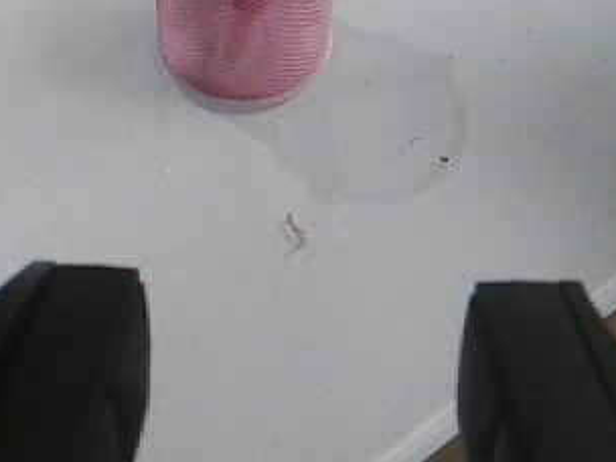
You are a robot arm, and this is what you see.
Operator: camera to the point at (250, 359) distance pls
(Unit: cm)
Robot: From the lens, the point at (250, 359) is about 39.0 centimeters away.
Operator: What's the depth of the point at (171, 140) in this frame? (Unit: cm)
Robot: Judging by eye, the point at (171, 140) is 43.3 centimeters from the camera.
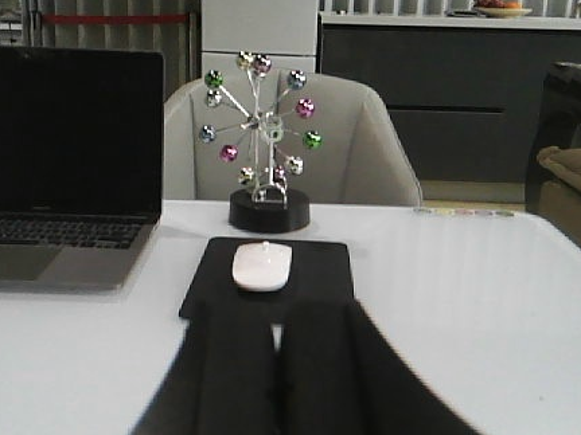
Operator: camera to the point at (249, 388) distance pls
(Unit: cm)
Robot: From the lens, the point at (249, 388) is about 9.4 centimeters away.
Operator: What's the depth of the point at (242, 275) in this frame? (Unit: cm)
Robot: Judging by eye, the point at (242, 275) is 64.8 centimeters from the camera.
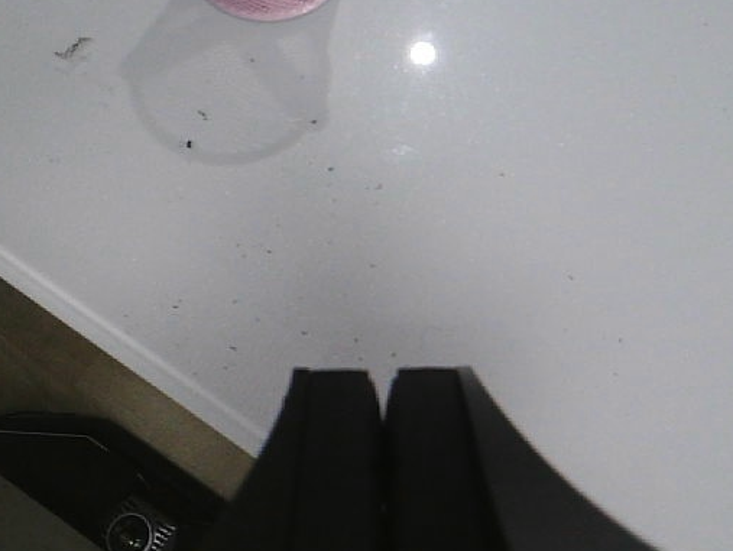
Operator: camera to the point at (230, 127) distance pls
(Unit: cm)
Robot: From the lens, the point at (230, 127) is about 32.9 centimeters away.
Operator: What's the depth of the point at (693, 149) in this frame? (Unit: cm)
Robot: Judging by eye, the point at (693, 149) is 33.4 centimeters from the camera.
